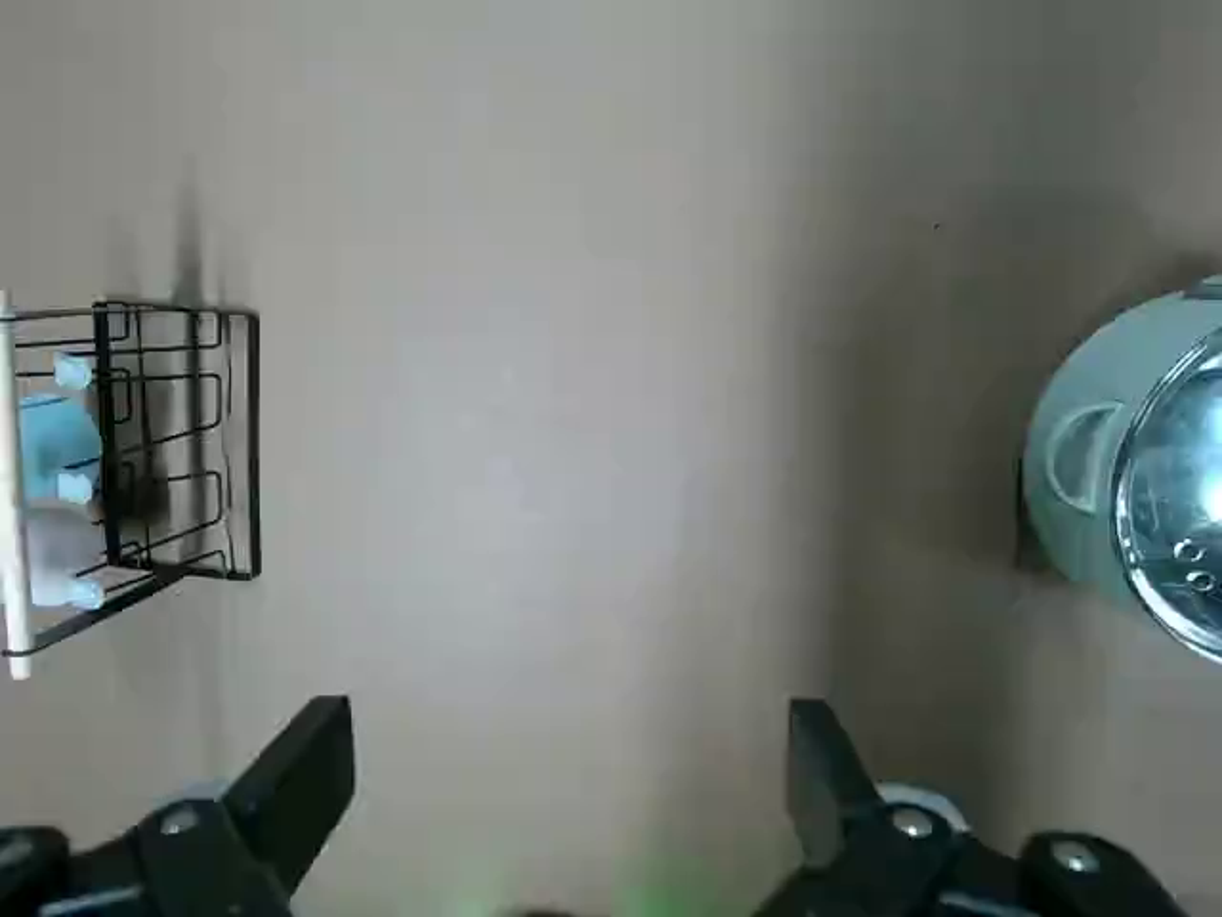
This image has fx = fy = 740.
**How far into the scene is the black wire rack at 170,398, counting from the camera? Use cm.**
~61.5 centimetres.

